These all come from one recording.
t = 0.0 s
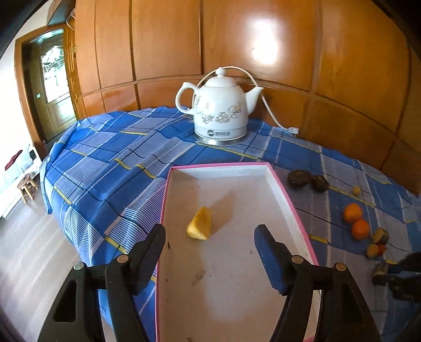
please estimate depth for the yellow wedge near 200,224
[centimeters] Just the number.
19.3
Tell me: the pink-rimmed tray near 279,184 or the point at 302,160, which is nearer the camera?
pink-rimmed tray near 279,184
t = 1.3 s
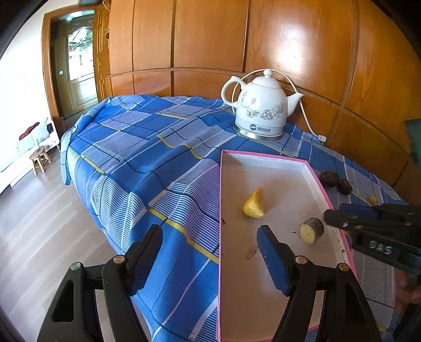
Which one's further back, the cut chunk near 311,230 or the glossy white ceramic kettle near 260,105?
glossy white ceramic kettle
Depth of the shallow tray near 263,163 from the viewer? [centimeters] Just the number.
30.9
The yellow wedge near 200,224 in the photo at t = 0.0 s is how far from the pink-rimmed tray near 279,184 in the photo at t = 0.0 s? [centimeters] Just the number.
14.8
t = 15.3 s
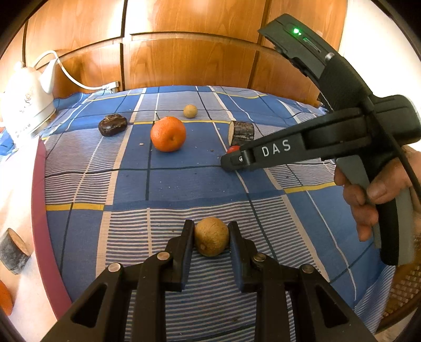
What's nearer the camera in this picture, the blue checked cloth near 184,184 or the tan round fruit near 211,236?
tan round fruit
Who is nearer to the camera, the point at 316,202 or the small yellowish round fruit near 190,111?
point at 316,202
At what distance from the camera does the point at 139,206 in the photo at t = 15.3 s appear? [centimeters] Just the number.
12.7
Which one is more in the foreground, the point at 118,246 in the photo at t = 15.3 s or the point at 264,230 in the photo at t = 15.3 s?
point at 118,246 in the photo at t = 15.3 s
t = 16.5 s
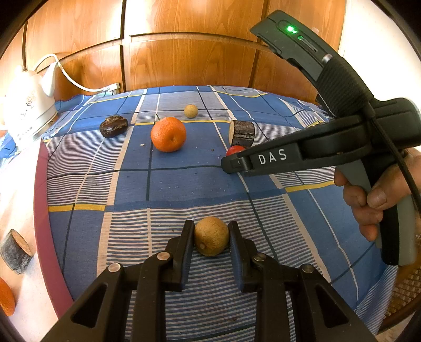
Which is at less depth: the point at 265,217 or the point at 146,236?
point at 146,236
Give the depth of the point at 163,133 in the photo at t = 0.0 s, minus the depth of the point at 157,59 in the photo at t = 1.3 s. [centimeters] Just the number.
-19.4
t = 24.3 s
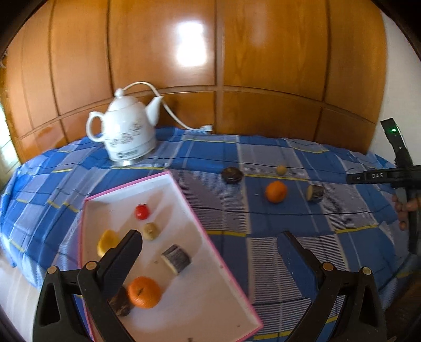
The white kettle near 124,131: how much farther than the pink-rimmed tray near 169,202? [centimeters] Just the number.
5.5
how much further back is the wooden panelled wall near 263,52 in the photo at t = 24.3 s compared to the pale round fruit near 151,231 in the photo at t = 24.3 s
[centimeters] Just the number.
13.8
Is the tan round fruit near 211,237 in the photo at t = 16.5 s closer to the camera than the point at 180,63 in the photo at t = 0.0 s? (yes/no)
yes
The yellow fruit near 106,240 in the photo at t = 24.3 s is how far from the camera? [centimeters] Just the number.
18.0
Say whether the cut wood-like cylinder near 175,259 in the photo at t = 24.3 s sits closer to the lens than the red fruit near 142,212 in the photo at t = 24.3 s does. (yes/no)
yes
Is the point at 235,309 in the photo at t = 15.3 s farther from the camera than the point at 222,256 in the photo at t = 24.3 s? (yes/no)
no
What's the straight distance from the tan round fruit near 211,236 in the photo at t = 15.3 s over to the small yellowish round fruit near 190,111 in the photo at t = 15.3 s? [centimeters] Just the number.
20.9
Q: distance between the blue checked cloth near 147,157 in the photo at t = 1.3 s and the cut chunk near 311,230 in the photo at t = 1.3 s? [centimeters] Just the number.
32.1
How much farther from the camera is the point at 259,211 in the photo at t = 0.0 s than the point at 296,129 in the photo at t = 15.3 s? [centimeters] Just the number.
17.9
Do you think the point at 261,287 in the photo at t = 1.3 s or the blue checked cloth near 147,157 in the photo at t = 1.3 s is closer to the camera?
point at 261,287 in the photo at t = 1.3 s
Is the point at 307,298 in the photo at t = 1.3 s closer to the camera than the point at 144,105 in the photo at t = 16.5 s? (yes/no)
yes
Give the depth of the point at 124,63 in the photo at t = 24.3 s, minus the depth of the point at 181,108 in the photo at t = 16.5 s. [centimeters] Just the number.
10.3
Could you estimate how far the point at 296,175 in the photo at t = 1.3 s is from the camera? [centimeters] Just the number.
30.1
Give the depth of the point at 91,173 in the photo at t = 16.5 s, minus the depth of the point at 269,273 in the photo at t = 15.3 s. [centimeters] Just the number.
8.5
